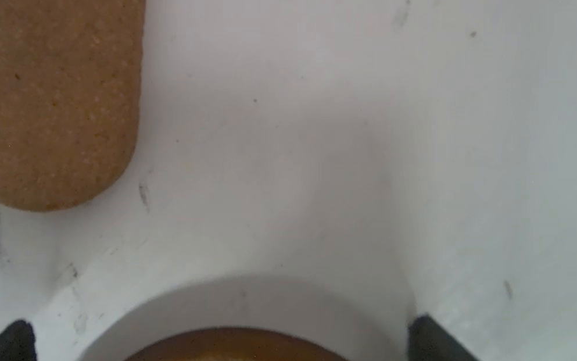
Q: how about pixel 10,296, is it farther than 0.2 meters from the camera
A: No.
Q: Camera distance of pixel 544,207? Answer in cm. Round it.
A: Pixel 544,207 sits about 10 centimeters away.
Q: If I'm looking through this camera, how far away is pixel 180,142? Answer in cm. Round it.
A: 10 centimeters.
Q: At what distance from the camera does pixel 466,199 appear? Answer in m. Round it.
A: Close to 0.10 meters.
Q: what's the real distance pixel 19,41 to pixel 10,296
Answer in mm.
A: Around 66 millimeters, point to point.
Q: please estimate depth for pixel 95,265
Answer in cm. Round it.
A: Depth: 10 centimeters.
